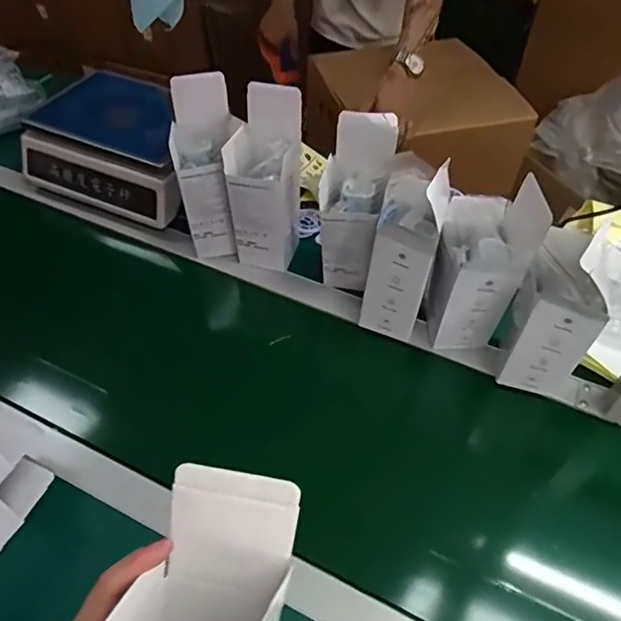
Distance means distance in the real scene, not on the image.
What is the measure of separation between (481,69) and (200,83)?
0.696m

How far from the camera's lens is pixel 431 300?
2.336 feet

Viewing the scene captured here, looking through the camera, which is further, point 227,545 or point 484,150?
point 484,150

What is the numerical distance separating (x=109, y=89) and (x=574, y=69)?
1.383m

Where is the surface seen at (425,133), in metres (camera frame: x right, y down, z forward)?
(0.221, -0.341, 1.058)

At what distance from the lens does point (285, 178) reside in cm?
69.2

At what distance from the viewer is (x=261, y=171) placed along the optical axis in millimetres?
696

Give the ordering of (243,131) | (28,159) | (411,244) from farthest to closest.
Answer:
(28,159) > (243,131) > (411,244)

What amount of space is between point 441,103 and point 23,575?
104.2 cm

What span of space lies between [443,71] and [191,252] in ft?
2.256

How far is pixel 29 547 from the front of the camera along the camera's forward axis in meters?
0.576

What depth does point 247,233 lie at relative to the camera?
756 millimetres

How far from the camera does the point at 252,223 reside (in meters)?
0.741

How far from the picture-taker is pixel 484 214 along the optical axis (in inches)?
23.86

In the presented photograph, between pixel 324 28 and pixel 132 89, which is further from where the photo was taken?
pixel 324 28

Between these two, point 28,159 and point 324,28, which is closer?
point 28,159

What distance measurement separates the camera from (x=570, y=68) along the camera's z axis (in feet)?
5.410

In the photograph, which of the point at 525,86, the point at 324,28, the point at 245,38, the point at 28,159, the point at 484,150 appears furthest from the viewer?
the point at 525,86

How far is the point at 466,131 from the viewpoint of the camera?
1073mm

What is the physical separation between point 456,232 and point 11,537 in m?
0.576

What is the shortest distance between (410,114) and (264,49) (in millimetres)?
497

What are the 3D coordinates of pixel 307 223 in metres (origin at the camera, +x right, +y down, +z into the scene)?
(-0.005, -0.136, 0.859)

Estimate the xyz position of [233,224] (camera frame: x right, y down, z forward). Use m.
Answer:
(-0.106, -0.118, 0.753)
